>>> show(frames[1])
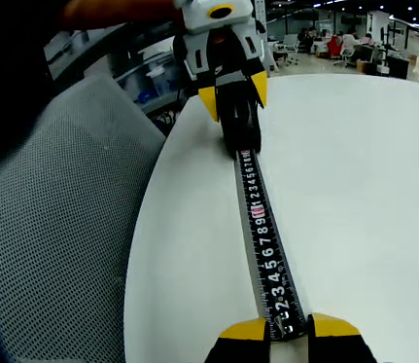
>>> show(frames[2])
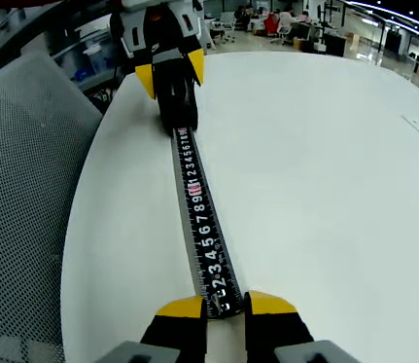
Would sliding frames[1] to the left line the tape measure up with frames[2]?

yes

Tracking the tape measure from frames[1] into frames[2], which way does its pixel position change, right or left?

left

